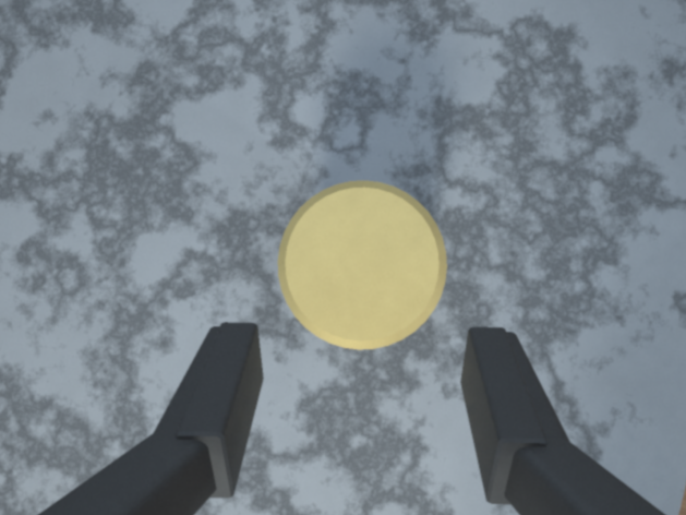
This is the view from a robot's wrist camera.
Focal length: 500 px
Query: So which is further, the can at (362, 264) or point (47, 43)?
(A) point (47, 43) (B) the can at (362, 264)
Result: A
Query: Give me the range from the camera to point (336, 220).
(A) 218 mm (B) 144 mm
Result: A
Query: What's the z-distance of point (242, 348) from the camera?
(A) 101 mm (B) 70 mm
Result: A
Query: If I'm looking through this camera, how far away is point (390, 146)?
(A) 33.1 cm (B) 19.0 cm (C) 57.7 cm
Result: A
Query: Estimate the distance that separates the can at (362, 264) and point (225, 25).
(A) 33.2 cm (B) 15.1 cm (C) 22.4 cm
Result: C
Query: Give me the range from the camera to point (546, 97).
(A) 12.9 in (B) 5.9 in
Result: A
